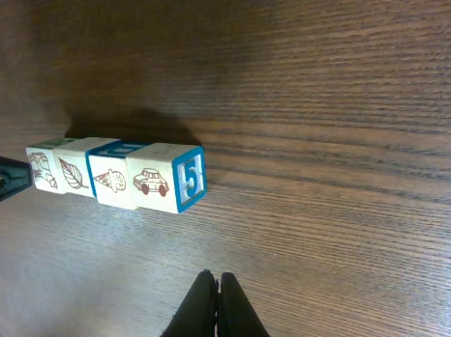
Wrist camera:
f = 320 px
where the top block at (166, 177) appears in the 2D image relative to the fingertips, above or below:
above
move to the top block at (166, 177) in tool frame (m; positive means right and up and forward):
(-0.024, +0.005, +0.067)
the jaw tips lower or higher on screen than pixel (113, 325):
higher
